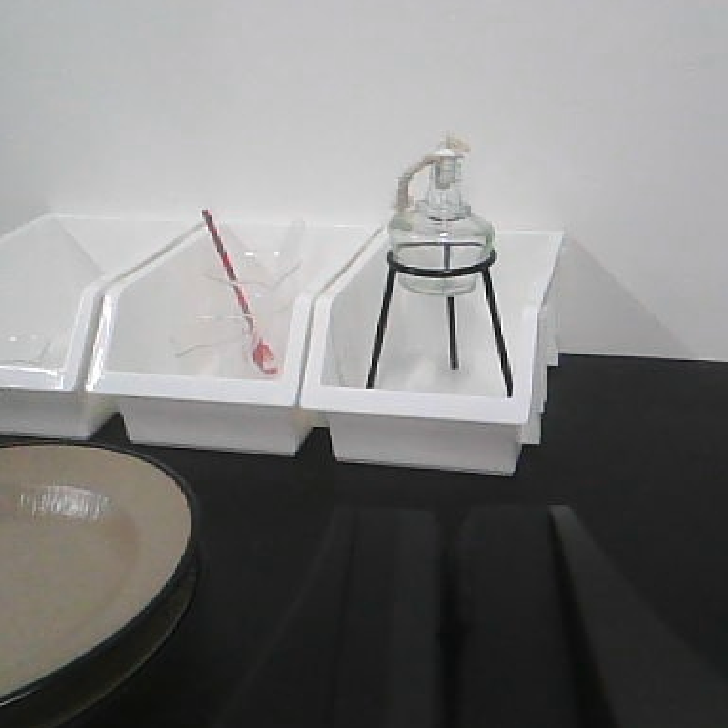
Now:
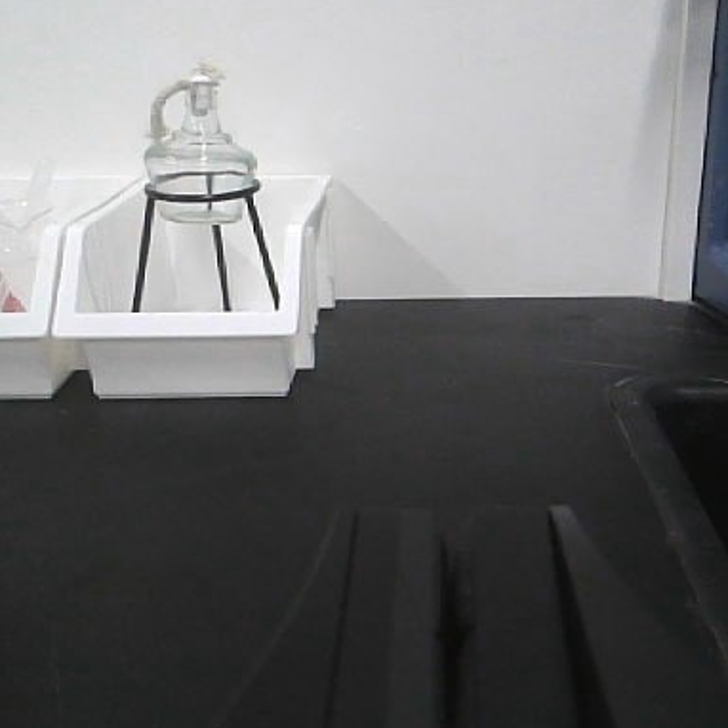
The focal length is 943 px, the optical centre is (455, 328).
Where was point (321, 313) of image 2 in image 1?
[546, 370]
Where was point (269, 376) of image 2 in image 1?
[498, 455]
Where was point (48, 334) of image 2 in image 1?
[296, 405]
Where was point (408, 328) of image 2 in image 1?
[636, 397]
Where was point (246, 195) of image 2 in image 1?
[483, 268]
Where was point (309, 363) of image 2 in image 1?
[536, 438]
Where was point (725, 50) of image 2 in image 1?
out of view
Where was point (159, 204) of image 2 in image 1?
[399, 276]
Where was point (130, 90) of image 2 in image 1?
[375, 145]
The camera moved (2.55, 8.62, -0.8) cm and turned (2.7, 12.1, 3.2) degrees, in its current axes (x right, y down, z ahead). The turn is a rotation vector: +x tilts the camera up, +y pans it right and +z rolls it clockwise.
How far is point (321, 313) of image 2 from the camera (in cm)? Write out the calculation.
In image 1: (546, 370)
Lens distortion: small
Without the rotation = (546, 370) rotated by (-2.7, -12.1, -3.2) degrees = (350, 415)
Shift in y = 415 − 313 = 102 px
Pixels from centre = 415 − 328 = 87 px
Depth = (focal length × move down − pixels from centre × move ahead) / shift = (943 × 8.62 − 87 × (-0.8)) / 102 = (8128.66 − (-69.6)) / 102 = 8198.26 / 102 = 80.4 cm
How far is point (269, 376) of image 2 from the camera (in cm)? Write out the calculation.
In image 1: (498, 455)
Lens distortion: small
Without the rotation = (498, 455) rotated by (-2.7, -12.1, -3.2) degrees = (306, 506)
Shift in y = 506 − 376 = 130 px
Pixels from centre = 506 − 328 = 178 px
Depth = (focal length × move down − pixels from centre × move ahead) / shift = (943 × 8.62 − 178 × (-0.8)) / 130 = (8128.66 − (-142.4)) / 130 = 8271.06 / 130 = 63.6 cm
